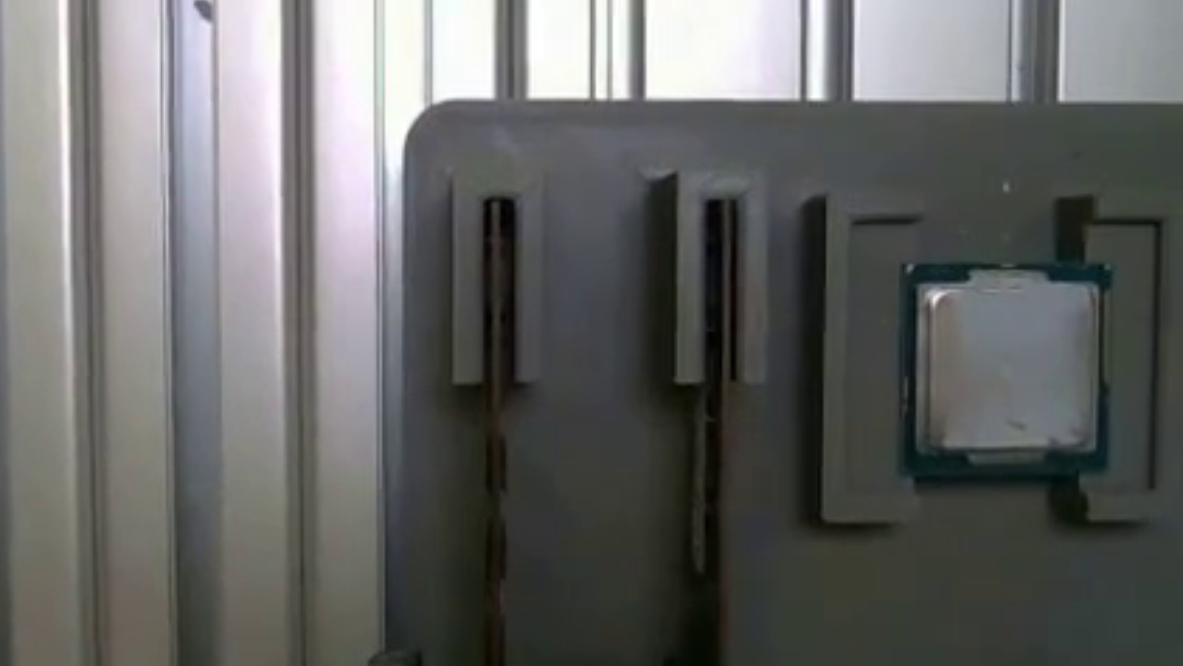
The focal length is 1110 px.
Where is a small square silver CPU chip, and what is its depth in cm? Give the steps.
Pixel: (1004, 366)
Endpoints: (1005, 268), (1005, 470)
Apparent size = 470 - 268 = 202 px
Actual size ≈ 3.5 cm
Distance = focal length × actual size / apparent size = 1110 × 3.5 / 202 = 19.2 cm
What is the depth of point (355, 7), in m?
0.204
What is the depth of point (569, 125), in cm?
19.8
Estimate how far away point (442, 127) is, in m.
0.199
